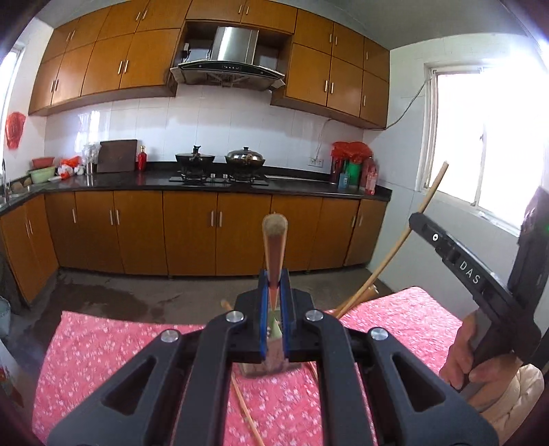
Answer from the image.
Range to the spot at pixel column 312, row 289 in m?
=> 1.68 m
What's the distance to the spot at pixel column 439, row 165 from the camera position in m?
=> 1.37 m
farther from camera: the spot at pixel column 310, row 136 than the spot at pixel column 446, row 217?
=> Yes
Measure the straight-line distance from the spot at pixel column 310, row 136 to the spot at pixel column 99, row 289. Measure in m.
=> 2.36 m
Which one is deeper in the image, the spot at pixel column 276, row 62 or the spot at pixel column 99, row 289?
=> The spot at pixel column 276, row 62
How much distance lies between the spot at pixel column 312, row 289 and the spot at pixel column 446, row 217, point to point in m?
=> 1.27 m
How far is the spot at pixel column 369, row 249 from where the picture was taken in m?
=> 1.98 m
